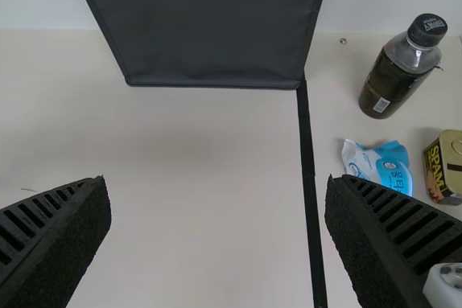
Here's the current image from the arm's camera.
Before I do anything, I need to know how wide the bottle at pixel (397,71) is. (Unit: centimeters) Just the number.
7.6
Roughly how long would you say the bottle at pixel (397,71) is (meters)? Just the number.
0.170
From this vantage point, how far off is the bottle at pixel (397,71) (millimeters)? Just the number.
434
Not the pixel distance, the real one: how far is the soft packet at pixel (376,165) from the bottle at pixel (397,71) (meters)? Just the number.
0.133
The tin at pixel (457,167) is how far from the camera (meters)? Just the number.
0.443
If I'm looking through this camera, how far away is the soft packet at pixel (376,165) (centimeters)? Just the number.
43.3
